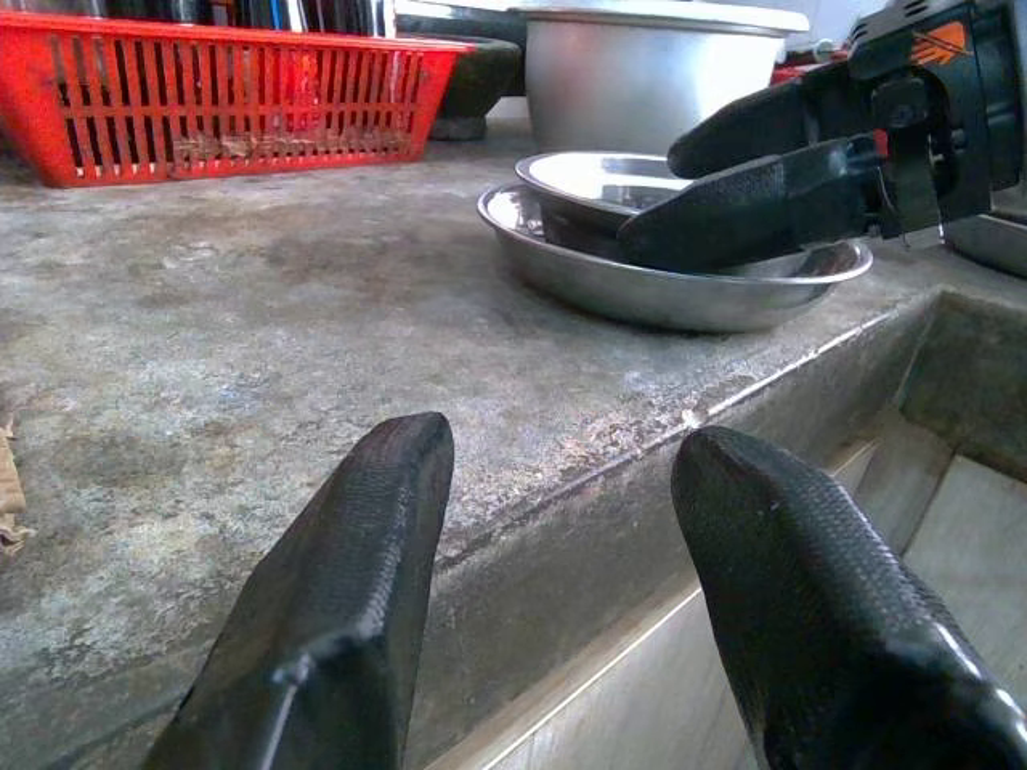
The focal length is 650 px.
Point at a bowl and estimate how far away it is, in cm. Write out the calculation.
Position in the image: (626, 76)
Endpoints: (527, 77), (769, 77)
Size in pixels = 769 - 527 = 242 px
Real size ~ 19.2 cm
Depth = focal length * real size / size in pixels = 650 * 19.2 / 242 = 51.6 cm
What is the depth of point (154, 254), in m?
0.282
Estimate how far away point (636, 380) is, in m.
0.213
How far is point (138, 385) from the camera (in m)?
0.185
